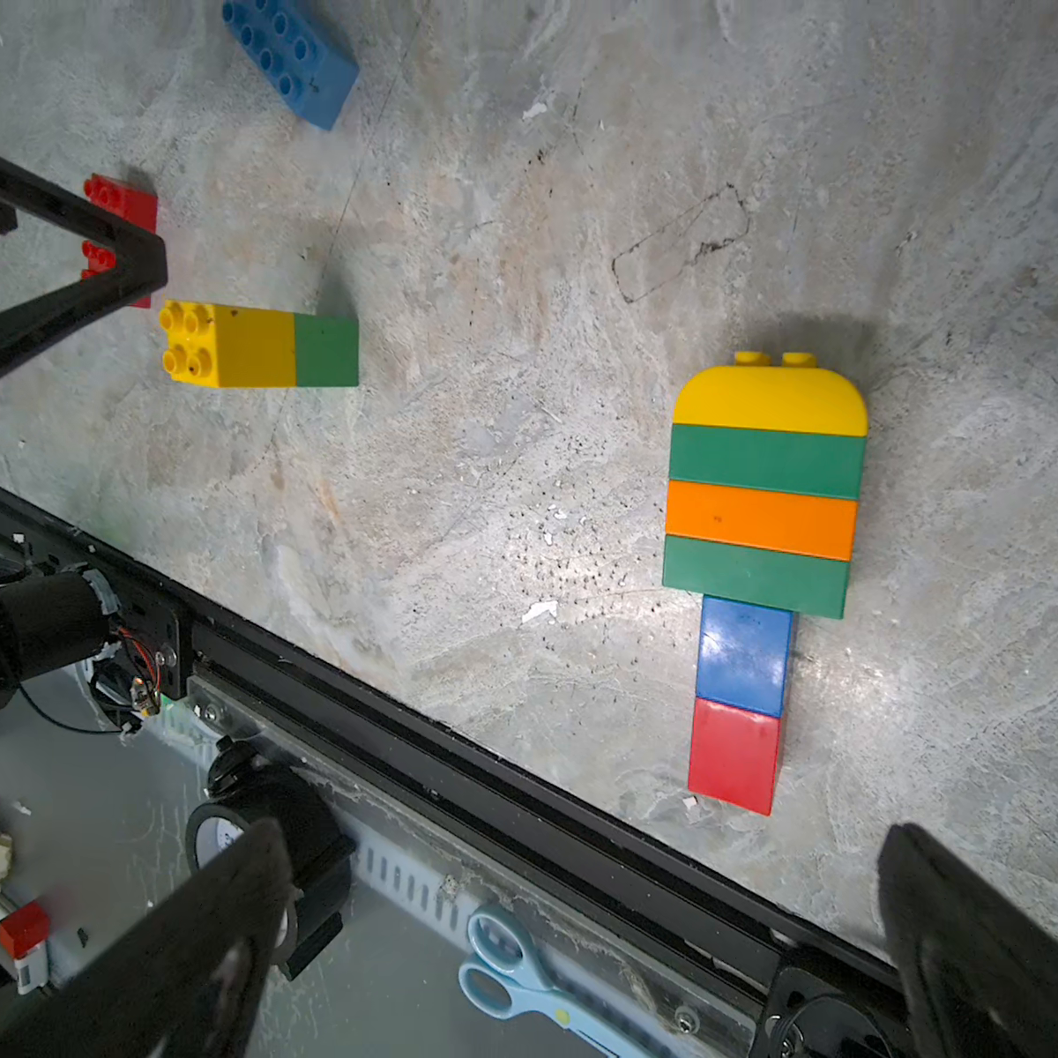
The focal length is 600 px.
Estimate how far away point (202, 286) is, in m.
0.35
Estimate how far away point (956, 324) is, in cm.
19.7
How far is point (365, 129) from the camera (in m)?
0.29
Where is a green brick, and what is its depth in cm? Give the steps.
Location: (768, 578)
Edge pixels: (664, 563), (846, 591)
Size in pixels = √((846 − 664)² + (591 − 563)²) = 184 px
True size ≈ 6.2 cm
Distance = focal length × true size ÷ size in pixels = 600 × 6.2 ÷ 184 = 20.2 cm
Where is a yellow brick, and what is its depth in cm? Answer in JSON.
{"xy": [227, 343], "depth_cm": 25.0}
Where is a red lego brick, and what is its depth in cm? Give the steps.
Location: (733, 743)
Edge pixels: (728, 802), (739, 709)
Size in pixels = √((739 − 728)² + (802 − 709)²) = 94 px
True size ≈ 3.6 cm
Distance = focal length × true size ÷ size in pixels = 600 × 3.6 ÷ 94 = 23.0 cm
